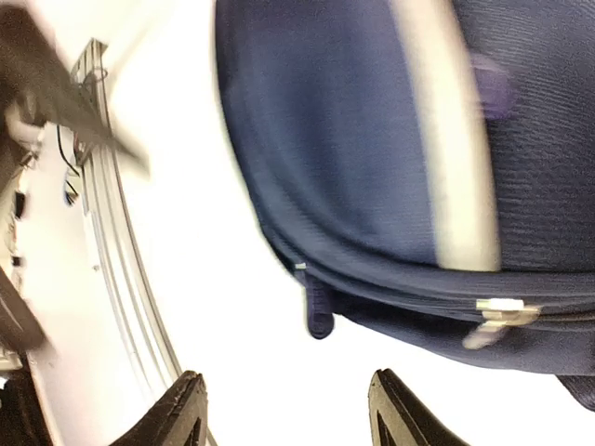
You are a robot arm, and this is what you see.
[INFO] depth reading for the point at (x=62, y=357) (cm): 42
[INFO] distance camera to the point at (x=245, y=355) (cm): 25
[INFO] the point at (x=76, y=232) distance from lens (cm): 41
